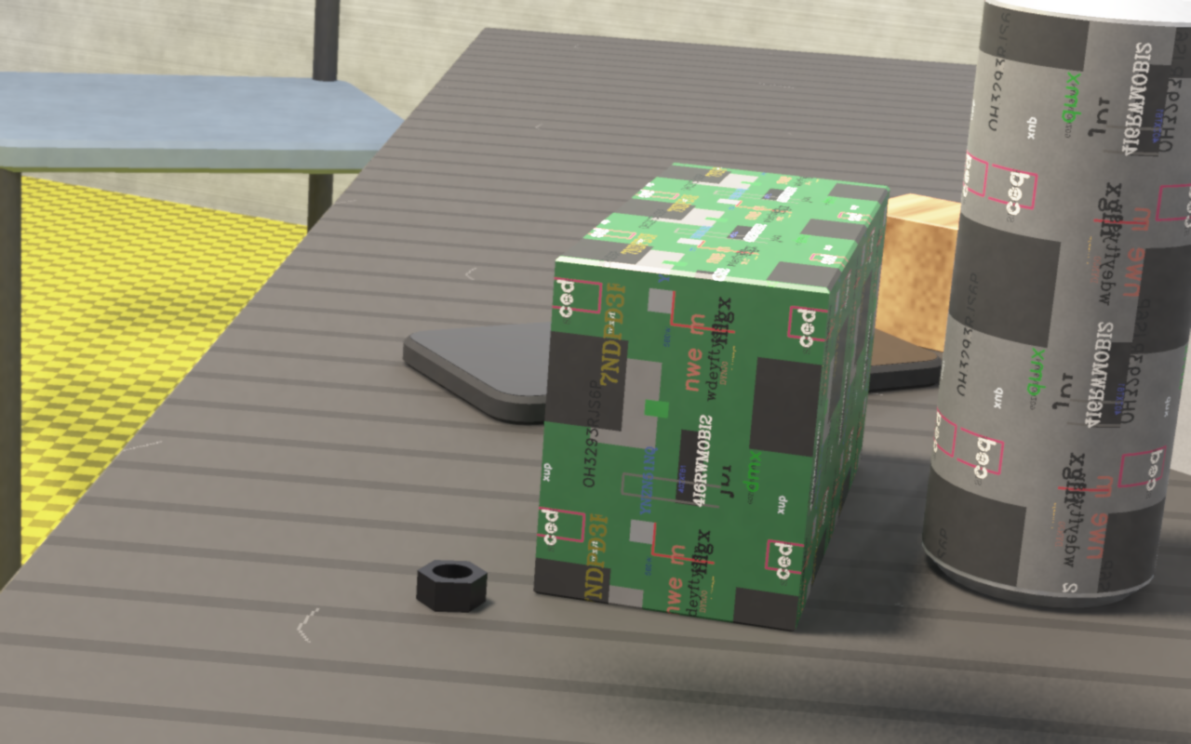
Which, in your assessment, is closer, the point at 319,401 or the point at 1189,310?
the point at 1189,310

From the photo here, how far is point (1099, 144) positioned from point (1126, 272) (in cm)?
2.8

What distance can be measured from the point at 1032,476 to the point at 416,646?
0.14 m

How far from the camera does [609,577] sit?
46.6 cm

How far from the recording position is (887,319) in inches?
27.83

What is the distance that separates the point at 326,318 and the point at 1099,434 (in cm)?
28.9

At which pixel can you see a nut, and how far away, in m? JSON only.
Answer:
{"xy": [451, 586], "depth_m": 0.456}

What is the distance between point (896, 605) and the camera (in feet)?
1.57

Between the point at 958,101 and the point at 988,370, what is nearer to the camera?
the point at 988,370

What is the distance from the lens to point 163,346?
3054 millimetres

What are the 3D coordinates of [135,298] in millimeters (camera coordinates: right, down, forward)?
(-691, -110, 3297)

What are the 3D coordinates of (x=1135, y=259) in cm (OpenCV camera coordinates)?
(11.3, -2.4, 46.1)

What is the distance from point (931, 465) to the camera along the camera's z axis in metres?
0.50

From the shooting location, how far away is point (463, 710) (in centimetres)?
41.1

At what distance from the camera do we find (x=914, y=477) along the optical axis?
57.0cm

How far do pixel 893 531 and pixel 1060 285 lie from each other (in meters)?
0.09

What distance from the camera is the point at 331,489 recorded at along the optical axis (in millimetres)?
528

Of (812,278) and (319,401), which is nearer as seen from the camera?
(812,278)
